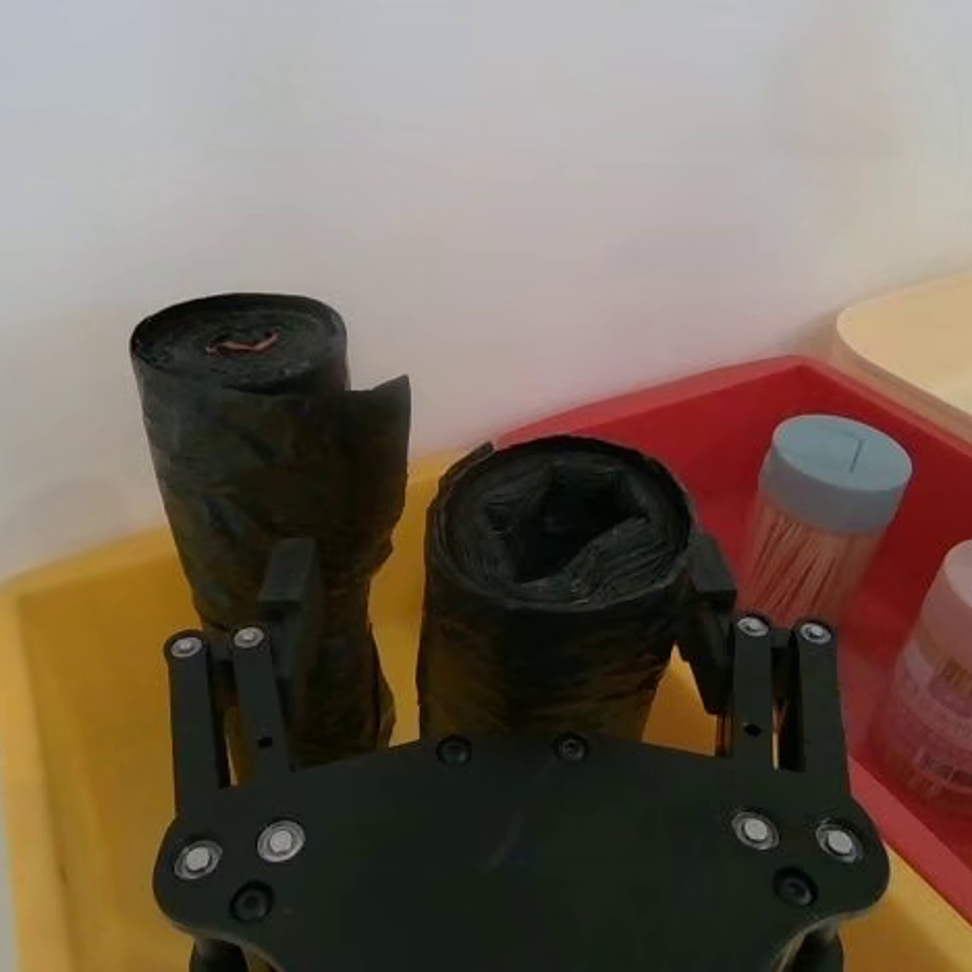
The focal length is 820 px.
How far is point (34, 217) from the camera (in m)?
0.211
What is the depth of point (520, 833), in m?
0.112
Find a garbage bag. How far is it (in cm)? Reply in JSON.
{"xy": [271, 453], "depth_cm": 17.5}
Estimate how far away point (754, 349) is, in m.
0.417
